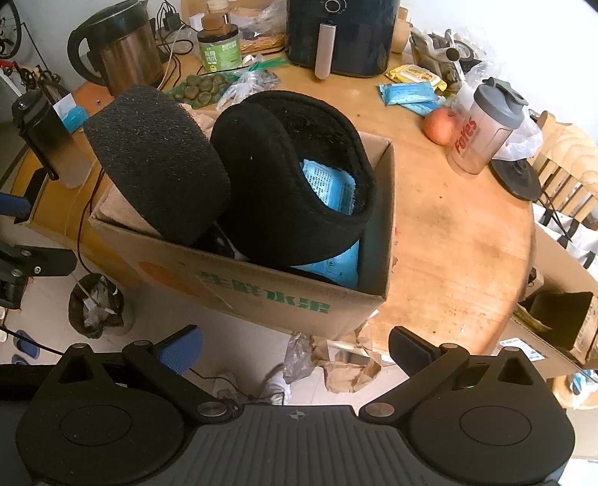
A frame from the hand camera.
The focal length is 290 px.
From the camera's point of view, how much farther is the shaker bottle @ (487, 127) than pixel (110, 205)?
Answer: about 127 millimeters
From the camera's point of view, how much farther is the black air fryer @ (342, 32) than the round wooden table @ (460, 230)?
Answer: about 67 millimeters
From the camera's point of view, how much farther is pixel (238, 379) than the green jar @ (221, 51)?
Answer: about 409 millimeters
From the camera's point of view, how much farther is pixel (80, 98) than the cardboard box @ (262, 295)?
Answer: about 374 millimeters
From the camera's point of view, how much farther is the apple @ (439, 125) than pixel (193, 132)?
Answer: about 303 millimeters
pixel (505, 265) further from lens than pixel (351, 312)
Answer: yep
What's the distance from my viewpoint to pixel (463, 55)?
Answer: about 468 millimeters
